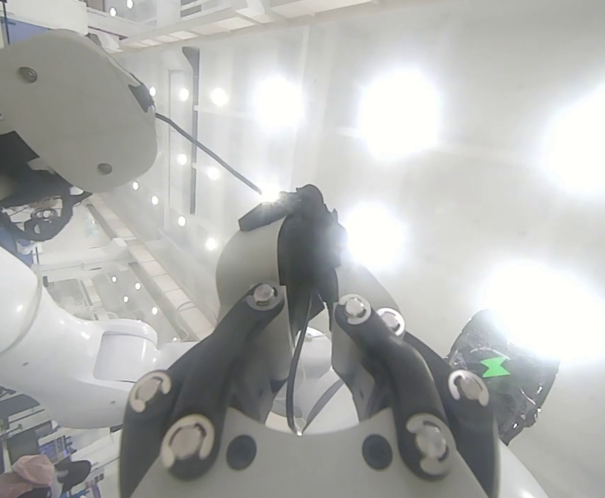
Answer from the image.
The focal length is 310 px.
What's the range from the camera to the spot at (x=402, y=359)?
Around 8.0 cm.

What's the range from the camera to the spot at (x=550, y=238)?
Around 369.9 cm.

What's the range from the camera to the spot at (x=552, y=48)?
Around 329.4 cm.

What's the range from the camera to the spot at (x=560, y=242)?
Around 364.9 cm.

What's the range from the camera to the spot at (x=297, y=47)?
Around 486.9 cm.

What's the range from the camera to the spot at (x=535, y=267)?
Around 384.8 cm.

